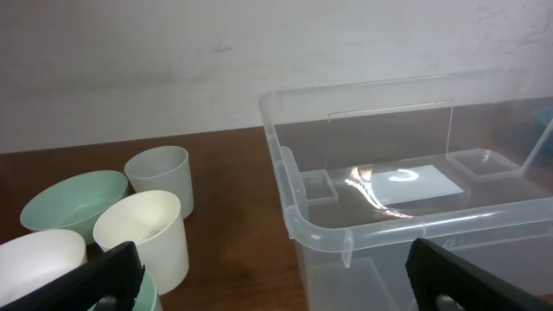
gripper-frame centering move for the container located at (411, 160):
0.217 m to the right, then 0.133 m down
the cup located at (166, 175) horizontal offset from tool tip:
0.129 m to the left
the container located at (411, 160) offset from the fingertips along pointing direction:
0.333 m
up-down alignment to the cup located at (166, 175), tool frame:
0.091 m down
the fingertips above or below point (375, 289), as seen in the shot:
above
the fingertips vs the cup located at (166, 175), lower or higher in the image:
lower
